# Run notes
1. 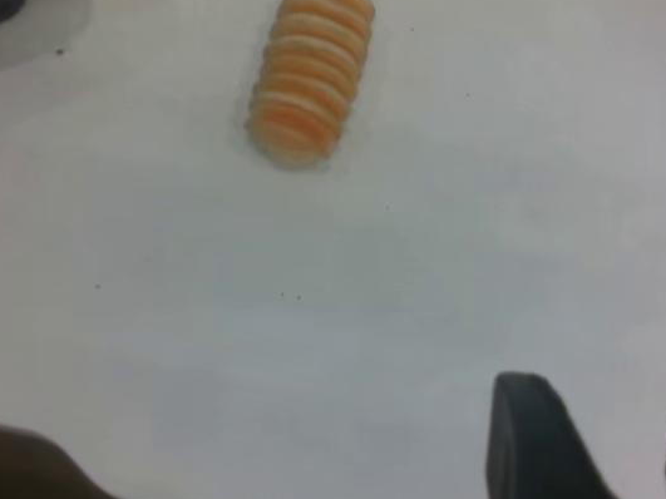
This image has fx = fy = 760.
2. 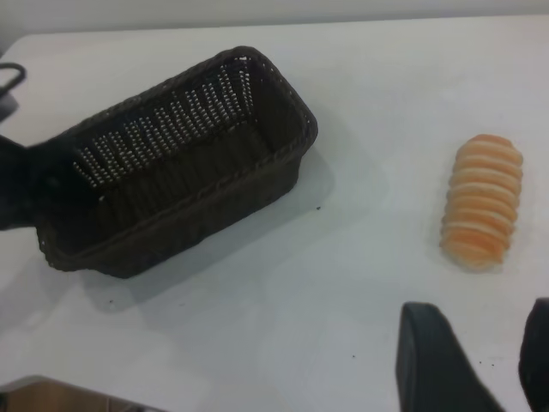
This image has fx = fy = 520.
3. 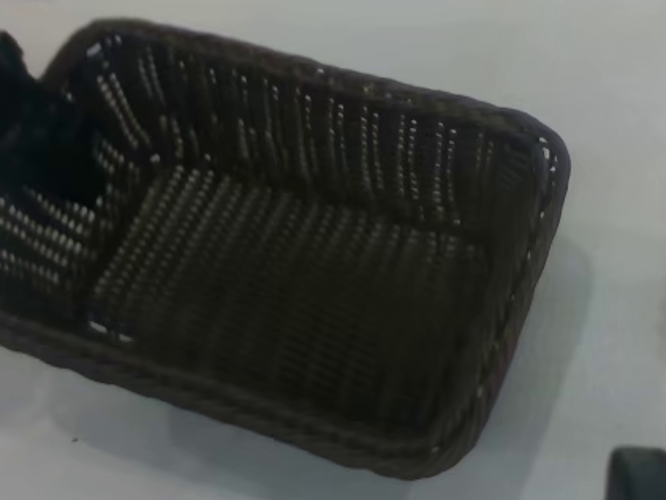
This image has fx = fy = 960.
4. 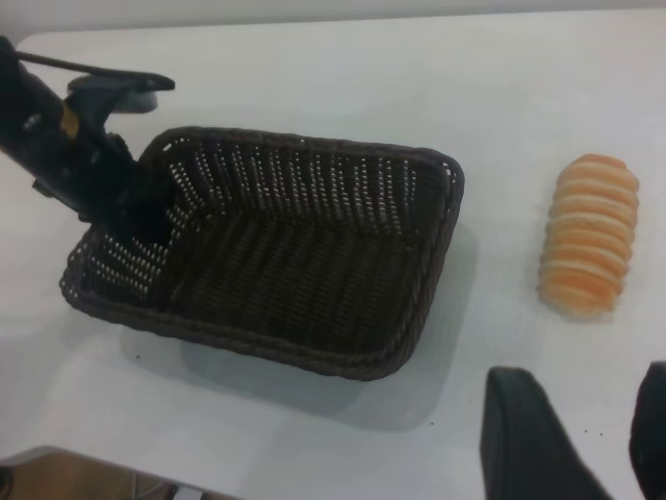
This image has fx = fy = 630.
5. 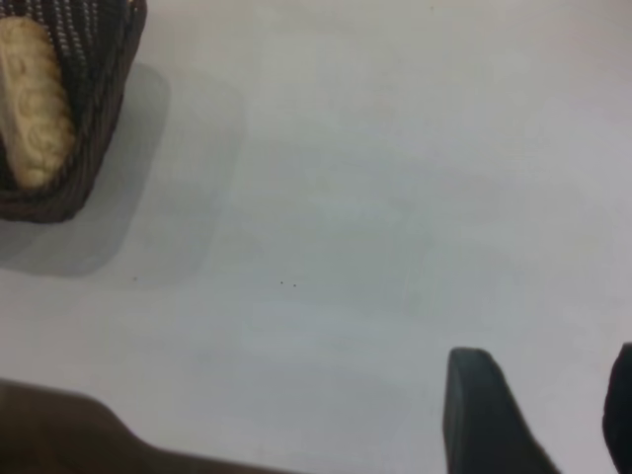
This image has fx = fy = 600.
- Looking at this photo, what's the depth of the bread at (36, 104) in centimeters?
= 41.0
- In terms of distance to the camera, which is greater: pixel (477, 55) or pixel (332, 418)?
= pixel (477, 55)
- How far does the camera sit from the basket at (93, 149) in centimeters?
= 38.5
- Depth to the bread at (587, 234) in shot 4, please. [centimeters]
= 47.6
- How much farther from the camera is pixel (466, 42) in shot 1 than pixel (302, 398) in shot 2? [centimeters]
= 8.4
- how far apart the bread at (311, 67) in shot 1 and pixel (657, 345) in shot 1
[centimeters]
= 26.5
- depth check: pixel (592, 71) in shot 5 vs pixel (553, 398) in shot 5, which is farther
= pixel (592, 71) in shot 5
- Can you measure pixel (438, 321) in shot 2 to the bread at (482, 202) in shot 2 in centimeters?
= 39.8
